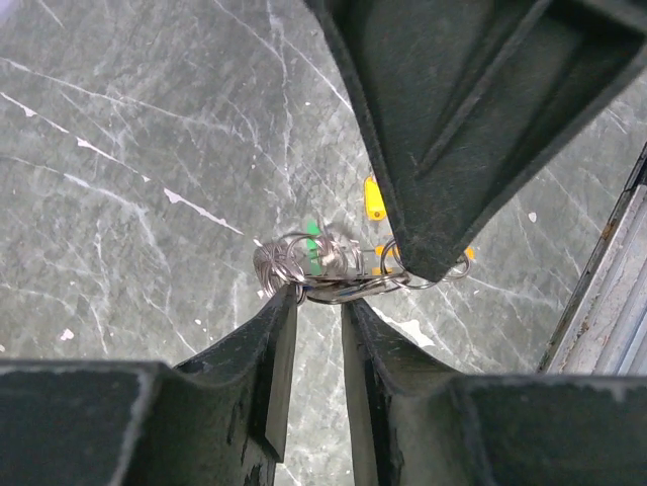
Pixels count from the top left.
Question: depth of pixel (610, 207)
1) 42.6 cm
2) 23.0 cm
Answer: 1) 42.6 cm

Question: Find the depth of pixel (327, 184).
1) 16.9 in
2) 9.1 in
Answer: 1) 16.9 in

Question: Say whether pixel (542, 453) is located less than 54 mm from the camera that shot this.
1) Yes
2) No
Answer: 1) Yes

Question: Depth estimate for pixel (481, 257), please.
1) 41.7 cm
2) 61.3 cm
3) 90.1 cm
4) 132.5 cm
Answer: 1) 41.7 cm

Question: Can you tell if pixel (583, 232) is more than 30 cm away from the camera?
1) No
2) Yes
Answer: 2) Yes

